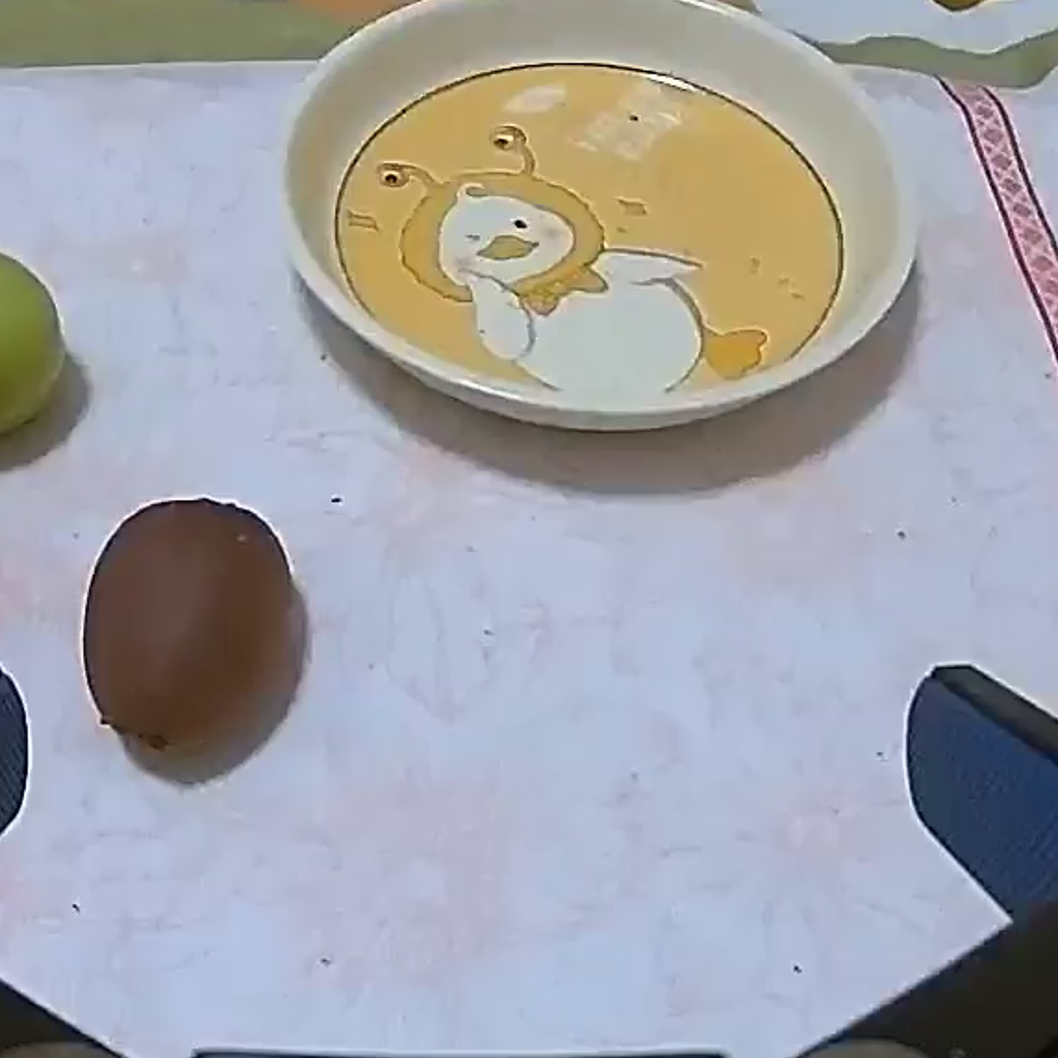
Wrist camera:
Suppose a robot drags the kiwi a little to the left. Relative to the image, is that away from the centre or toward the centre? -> away from the centre
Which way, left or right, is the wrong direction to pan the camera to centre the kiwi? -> right
